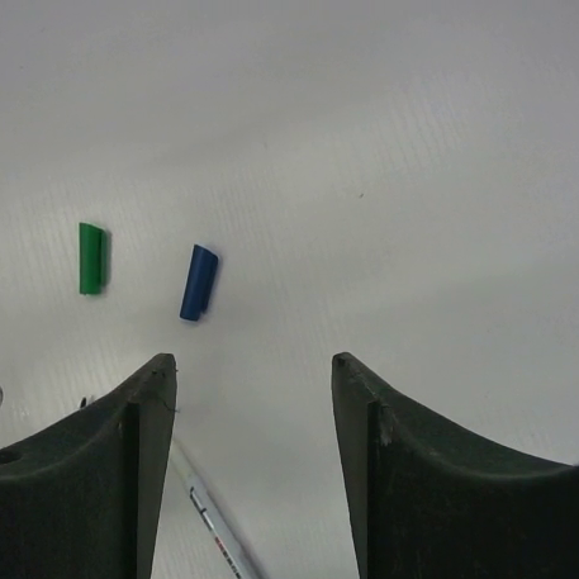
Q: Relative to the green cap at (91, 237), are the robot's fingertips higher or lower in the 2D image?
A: lower
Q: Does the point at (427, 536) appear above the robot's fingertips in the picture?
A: no
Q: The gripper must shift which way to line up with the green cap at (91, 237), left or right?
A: left
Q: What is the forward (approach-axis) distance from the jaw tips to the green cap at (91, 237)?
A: approximately 131mm
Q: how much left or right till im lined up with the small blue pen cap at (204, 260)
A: 27mm left
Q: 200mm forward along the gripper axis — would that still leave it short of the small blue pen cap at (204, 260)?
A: no
